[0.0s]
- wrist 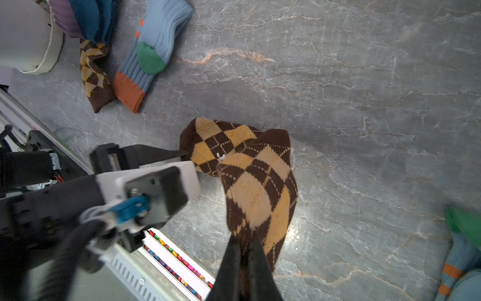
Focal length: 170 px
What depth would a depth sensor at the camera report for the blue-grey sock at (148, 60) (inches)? 10.3 inches from the camera.
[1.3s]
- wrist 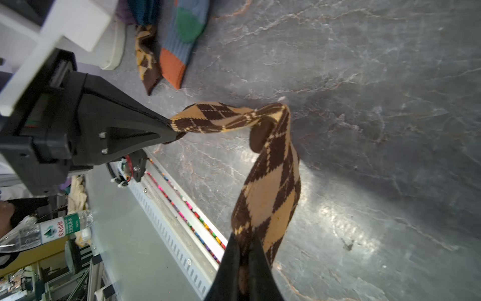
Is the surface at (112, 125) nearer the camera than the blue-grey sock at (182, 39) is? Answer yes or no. yes
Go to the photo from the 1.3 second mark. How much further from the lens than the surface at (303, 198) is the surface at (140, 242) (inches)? 9.3 inches.
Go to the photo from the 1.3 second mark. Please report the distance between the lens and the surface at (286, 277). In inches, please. I'd say 7.4 inches.
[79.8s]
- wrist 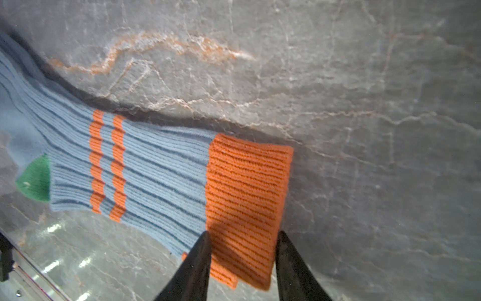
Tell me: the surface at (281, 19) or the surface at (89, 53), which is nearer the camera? Closer: the surface at (281, 19)
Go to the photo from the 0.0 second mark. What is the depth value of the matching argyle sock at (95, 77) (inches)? Around 11.8 inches.
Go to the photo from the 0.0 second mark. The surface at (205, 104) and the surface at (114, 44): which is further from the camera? The surface at (114, 44) sits farther back.
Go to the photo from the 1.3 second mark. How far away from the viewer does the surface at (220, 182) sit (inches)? About 9.4 inches.
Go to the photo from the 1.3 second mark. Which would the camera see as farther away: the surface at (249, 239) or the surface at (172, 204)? The surface at (172, 204), it's more distant.
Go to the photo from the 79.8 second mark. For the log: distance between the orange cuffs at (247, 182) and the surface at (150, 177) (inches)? Close to 2.8 inches.
